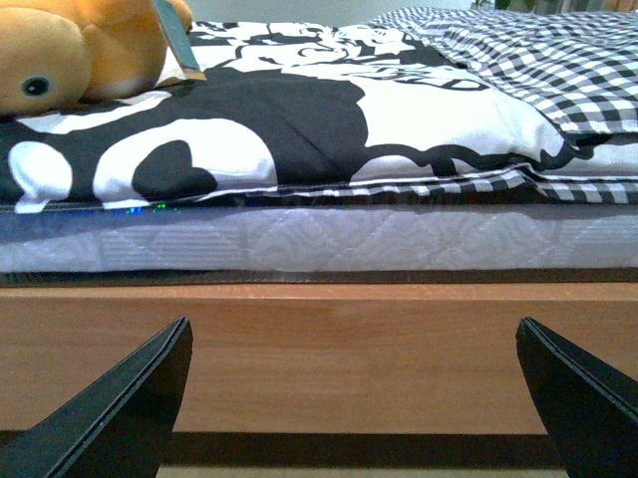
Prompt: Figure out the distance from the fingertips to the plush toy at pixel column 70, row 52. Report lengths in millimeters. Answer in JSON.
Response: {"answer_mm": 301}

